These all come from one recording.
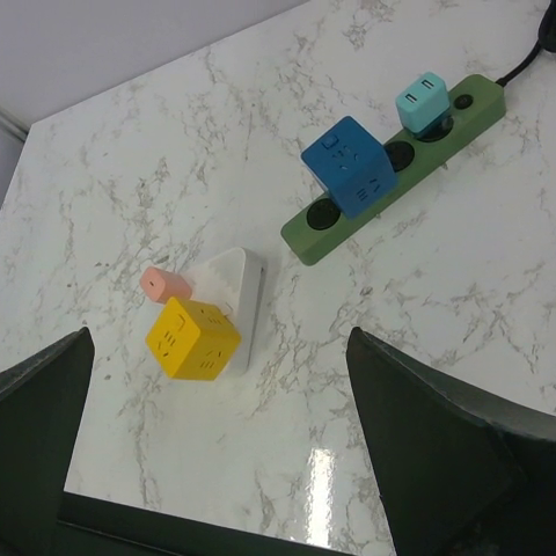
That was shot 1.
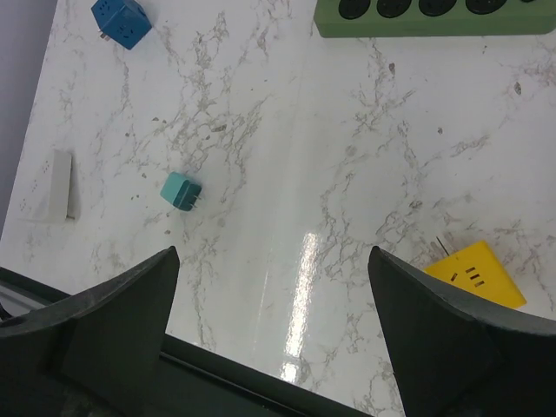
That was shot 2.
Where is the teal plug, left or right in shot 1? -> right
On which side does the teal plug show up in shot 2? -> left
